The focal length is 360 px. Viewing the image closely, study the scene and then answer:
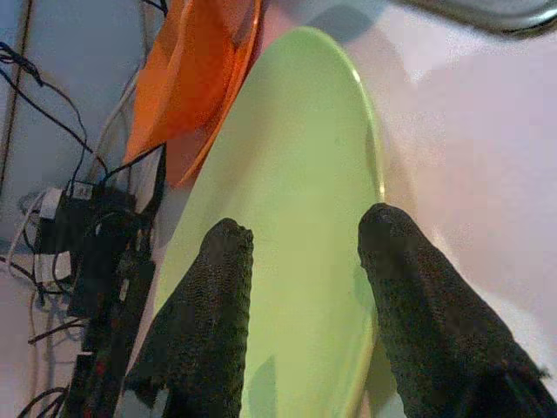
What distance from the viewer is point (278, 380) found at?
15.7cm

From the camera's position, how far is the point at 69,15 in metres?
0.444

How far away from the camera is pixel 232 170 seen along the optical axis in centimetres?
25.5

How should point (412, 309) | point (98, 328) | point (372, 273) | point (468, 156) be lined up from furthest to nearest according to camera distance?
point (98, 328)
point (468, 156)
point (372, 273)
point (412, 309)

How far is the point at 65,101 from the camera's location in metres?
0.510

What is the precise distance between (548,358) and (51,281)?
59.7cm

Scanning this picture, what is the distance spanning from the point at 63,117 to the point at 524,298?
2.001 ft

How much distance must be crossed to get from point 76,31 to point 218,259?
0.522 metres

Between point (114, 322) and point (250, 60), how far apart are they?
328 mm

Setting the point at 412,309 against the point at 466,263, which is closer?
the point at 412,309

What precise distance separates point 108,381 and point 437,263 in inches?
17.63

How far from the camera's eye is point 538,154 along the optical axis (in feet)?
0.317

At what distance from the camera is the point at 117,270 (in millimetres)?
419

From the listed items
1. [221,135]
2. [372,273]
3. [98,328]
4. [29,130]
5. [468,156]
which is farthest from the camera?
[29,130]

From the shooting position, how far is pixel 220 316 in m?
0.067

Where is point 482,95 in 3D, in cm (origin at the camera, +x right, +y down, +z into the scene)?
(6.6, -3.9, 11.3)

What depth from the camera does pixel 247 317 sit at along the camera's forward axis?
0.275ft

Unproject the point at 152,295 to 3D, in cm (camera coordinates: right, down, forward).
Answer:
(-14.7, 9.5, 40.2)

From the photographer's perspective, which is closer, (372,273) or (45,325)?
(372,273)

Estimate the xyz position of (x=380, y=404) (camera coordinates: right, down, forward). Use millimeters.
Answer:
(28, 54, 98)

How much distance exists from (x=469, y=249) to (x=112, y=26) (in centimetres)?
52.8

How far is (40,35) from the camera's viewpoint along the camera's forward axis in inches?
17.76

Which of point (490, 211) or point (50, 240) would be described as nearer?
point (490, 211)
